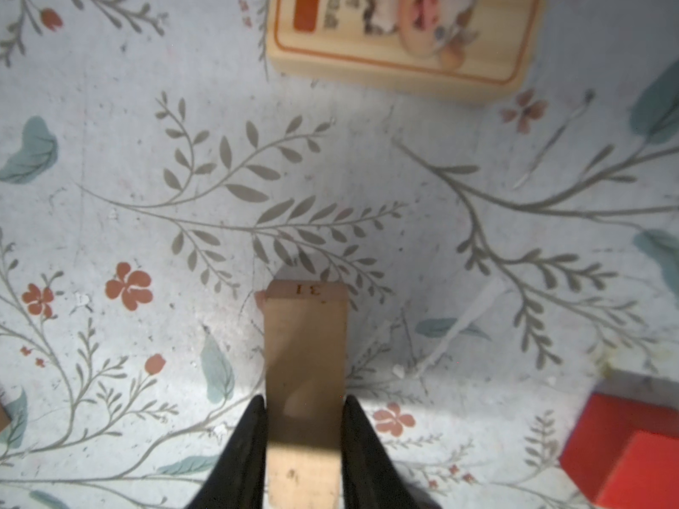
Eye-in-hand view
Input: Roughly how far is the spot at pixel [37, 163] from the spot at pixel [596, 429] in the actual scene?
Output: Approx. 7.8 in
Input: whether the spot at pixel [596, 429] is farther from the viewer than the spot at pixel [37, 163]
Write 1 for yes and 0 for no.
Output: 1
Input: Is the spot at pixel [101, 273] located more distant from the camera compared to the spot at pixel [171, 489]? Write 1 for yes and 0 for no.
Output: 0
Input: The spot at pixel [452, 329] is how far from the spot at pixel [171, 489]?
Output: Approx. 5.1 in
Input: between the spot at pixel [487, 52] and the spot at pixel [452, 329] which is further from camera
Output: The spot at pixel [452, 329]
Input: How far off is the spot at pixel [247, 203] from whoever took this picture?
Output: Approx. 3.4 in
